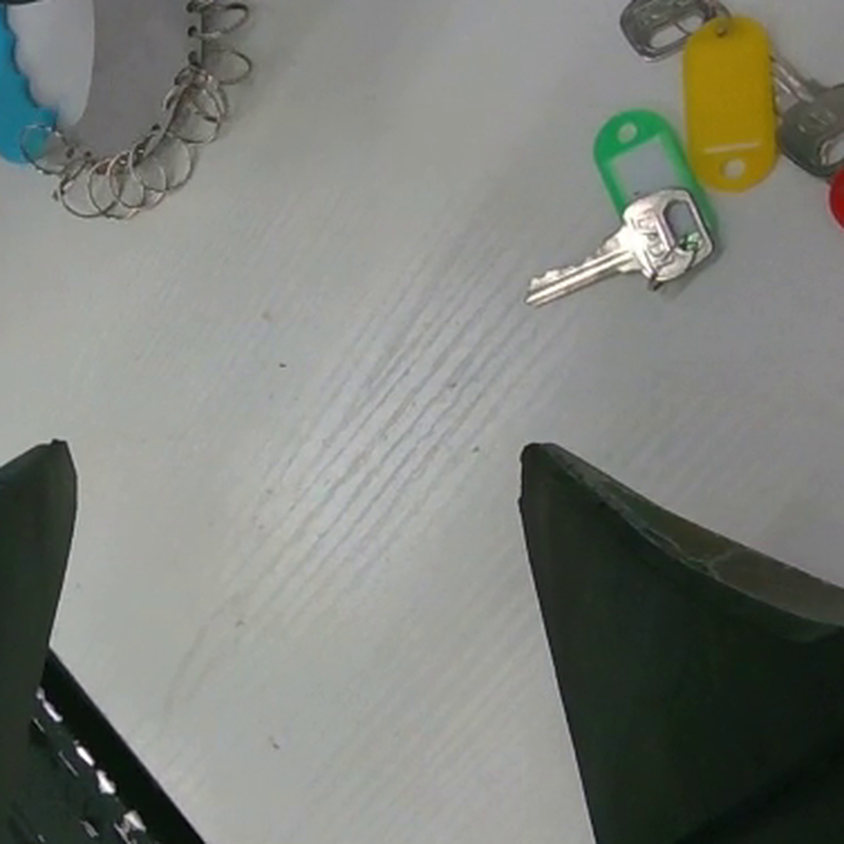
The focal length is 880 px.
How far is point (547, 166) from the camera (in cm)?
26.2
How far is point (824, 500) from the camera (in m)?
0.221
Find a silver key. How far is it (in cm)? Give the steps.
Pixel: (648, 247)
Edge pixels: (531, 286), (703, 222)
Size in pixels = √((703 − 531)² + (286 − 222)²) = 184 px
Physical size ≈ 4.9 cm
Distance = focal length × physical size / size in pixels = 880 × 4.9 / 184 = 23.4 cm
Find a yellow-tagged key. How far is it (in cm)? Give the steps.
Pixel: (733, 151)
Edge pixels: (726, 16), (733, 191)
Size in pixels = √((733 − 726)² + (191 − 16)²) = 175 px
Physical size ≈ 4.9 cm
Distance = focal length × physical size / size in pixels = 880 × 4.9 / 175 = 24.6 cm
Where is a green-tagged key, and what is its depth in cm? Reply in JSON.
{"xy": [643, 162], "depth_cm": 24.8}
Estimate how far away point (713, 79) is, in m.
0.239
